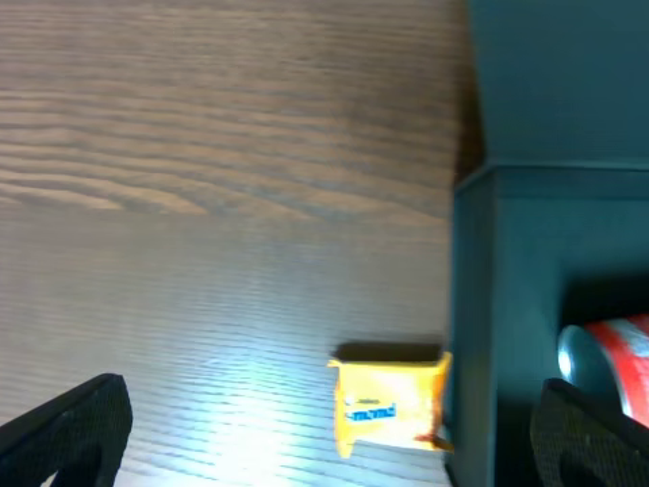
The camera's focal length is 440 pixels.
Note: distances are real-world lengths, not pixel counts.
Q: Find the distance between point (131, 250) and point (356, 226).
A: About 15.5 centimeters apart.
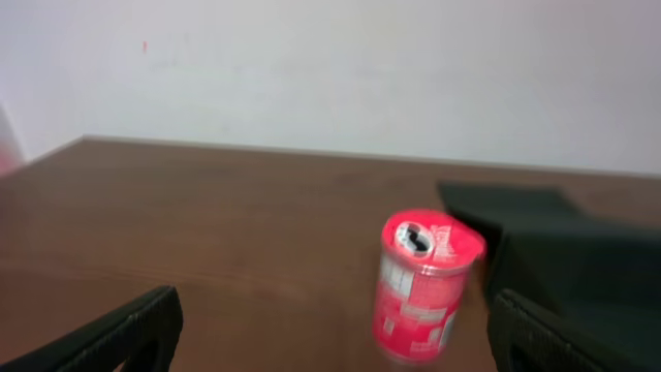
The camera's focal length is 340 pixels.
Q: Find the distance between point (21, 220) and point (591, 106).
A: About 86.7 centimeters apart.
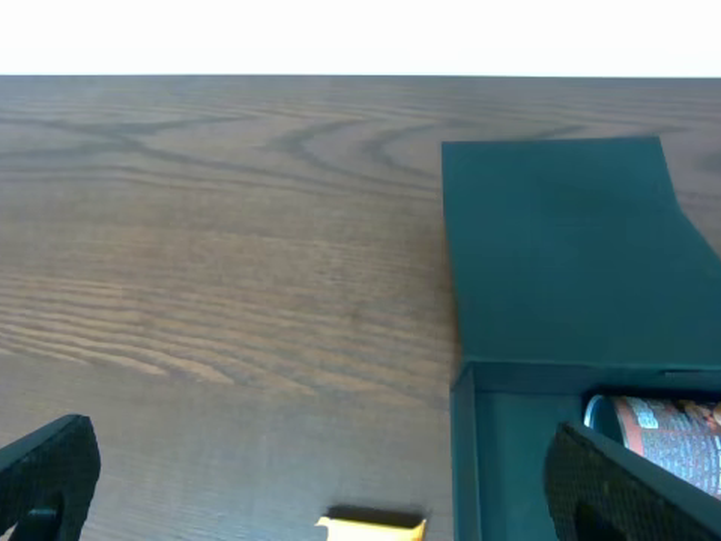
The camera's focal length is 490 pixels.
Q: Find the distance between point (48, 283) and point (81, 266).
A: About 3.6 centimeters apart.
